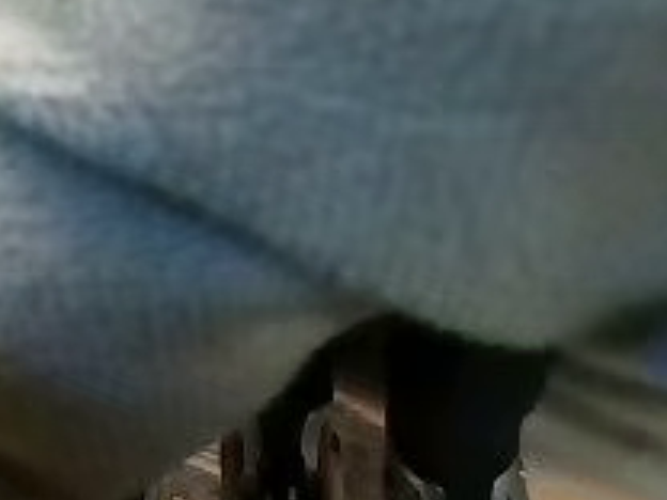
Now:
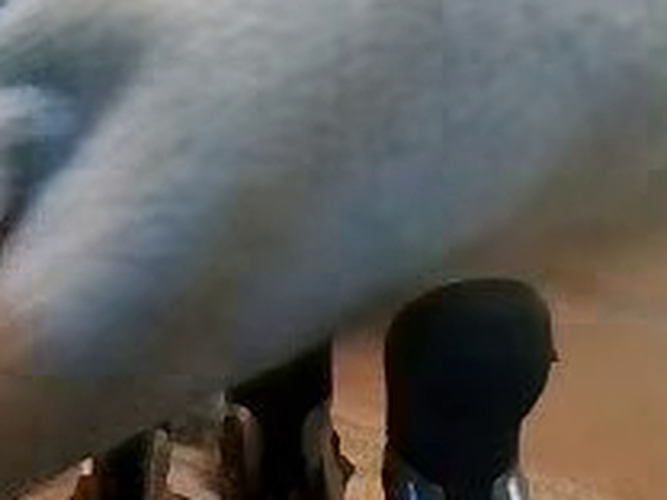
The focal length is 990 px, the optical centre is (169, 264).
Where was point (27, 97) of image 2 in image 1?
moved
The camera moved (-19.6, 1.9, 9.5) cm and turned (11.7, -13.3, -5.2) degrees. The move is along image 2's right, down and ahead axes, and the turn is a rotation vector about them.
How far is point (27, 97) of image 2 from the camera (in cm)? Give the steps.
Same point in image 1: it moved, so can't triangulate
Estimated depth ≈ 7.5 cm
